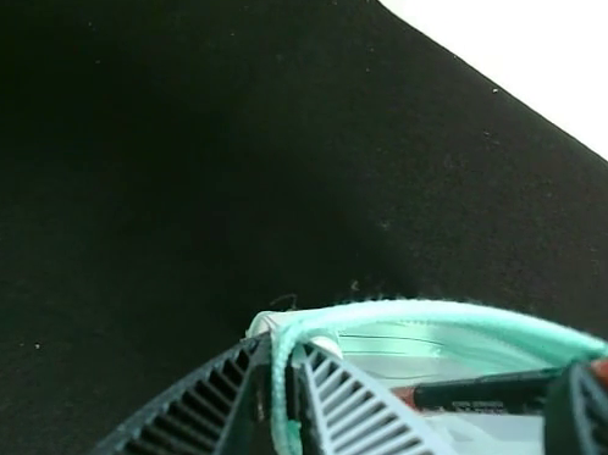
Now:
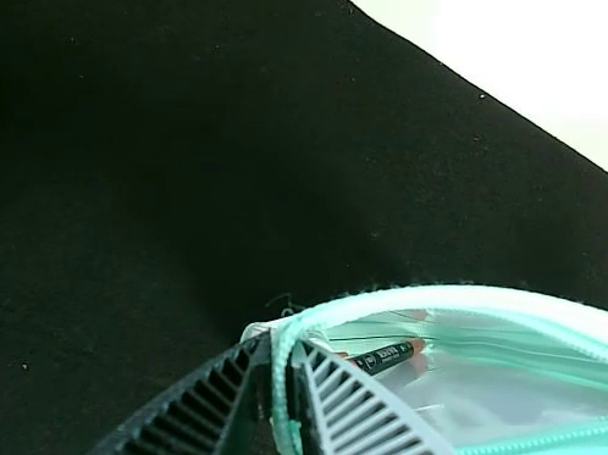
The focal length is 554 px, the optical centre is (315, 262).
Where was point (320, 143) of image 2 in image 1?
[332, 133]
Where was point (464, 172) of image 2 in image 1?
[474, 165]
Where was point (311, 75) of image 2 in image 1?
[325, 65]
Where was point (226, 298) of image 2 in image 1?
[236, 284]
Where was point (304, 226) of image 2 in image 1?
[315, 215]
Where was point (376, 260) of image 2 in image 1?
[385, 250]
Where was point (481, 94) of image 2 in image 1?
[494, 88]
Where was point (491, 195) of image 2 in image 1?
[501, 189]
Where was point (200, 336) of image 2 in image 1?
[210, 321]
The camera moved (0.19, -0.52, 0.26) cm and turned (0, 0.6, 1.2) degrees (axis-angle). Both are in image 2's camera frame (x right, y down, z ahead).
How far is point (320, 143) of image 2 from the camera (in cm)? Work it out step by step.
Same point in image 1: (332, 133)
Lens distortion: small
Without the rotation = (332, 133) rotated by (0, -0.6, -1.2) degrees = (323, 133)
Shift in y = 133 - 143 = -10 px
Pixels from centre = 133 - 262 = -129 px
Depth = (focal length * move down - pixels from centre * move ahead) / shift = (554 * (-0.52) - (-129) * 0.26) / (-10) = (-288.08 - (-33.54)) / (-10) = -254.54 / (-10) = 25.5 cm
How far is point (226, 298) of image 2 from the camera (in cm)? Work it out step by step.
Same point in image 1: (236, 284)
Lens distortion: small
Without the rotation = (236, 284) rotated by (0, -0.6, -1.2) degrees = (231, 286)
Shift in y = 286 - 298 = -12 px
Pixels from centre = 286 - 262 = 24 px
Depth = (focal length * move down - pixels from centre * move ahead) / shift = (554 * (-0.52) - 24 * 0.26) / (-12) = (-288.08 - 6.24) / (-12) = -294.32 / (-12) = 24.5 cm
